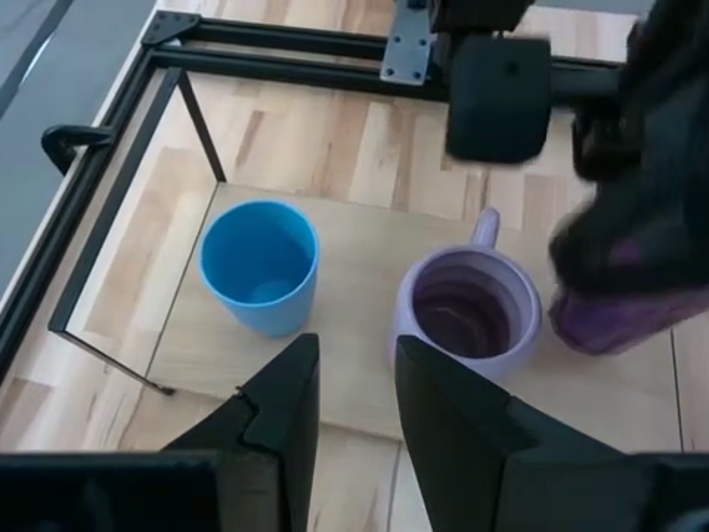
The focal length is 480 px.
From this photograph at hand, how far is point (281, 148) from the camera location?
531 mm

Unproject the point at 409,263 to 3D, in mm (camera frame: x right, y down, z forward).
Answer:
(48, -2, 429)

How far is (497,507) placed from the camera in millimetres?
61

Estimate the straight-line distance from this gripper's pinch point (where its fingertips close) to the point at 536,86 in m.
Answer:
0.154

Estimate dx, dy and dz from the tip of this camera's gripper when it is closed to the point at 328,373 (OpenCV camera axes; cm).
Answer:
(-2.2, 6.6, 27.5)

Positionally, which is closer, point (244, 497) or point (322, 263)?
point (244, 497)

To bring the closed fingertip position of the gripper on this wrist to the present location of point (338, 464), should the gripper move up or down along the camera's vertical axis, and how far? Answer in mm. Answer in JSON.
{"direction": "down", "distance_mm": 144}

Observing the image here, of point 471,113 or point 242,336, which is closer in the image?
point 471,113

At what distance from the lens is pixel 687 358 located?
441 mm

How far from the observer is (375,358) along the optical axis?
1.287 ft

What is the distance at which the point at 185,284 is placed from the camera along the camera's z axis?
41.7 cm

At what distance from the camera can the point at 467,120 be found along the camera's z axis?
0.688 ft

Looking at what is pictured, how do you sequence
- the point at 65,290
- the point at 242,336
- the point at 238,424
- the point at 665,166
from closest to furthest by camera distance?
the point at 238,424, the point at 665,166, the point at 65,290, the point at 242,336

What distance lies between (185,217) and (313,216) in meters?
0.146

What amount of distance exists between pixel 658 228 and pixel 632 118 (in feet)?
0.160

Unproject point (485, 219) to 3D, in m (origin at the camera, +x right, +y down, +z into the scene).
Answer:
(0.089, -0.032, 0.339)

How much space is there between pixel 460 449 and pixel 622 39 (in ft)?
2.307

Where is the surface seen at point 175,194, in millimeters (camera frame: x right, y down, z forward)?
(-194, -77, 501)

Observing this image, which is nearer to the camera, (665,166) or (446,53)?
(665,166)

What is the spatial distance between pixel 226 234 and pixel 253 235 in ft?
0.080

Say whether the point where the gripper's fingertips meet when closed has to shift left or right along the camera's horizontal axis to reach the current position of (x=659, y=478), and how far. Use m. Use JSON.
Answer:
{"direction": "right", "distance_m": 0.022}

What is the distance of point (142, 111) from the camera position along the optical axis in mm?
552

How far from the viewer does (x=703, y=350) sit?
1.456ft

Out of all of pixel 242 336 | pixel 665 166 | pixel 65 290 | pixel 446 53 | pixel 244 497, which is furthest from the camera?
pixel 446 53

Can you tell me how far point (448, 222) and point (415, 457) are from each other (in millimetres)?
371

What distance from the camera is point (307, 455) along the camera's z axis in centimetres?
8.3

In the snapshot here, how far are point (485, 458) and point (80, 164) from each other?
55.3 centimetres
